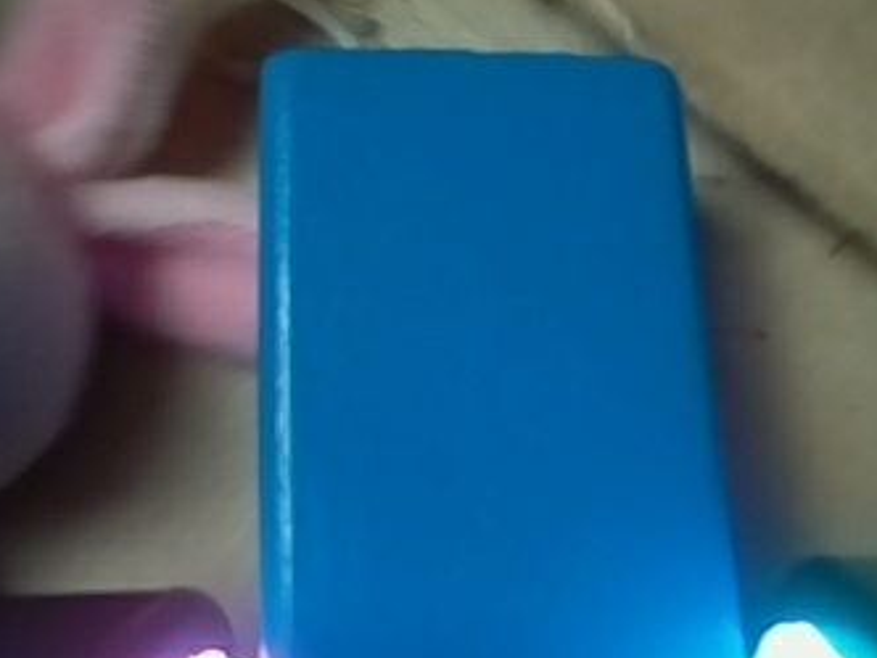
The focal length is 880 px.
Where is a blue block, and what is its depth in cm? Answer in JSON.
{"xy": [479, 487], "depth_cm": 5.7}
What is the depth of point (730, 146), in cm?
8.2
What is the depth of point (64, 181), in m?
0.08
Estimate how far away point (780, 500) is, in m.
0.07
